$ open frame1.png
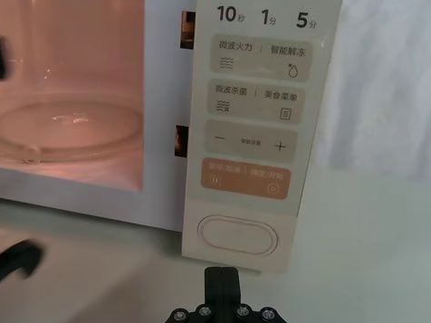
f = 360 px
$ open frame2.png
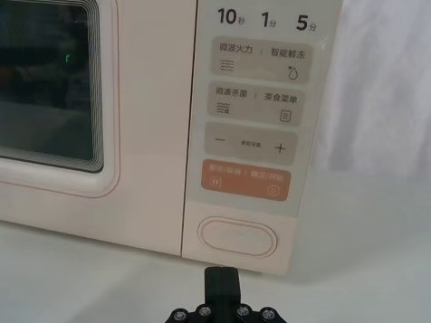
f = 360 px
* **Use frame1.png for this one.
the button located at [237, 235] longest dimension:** 5.8 cm.
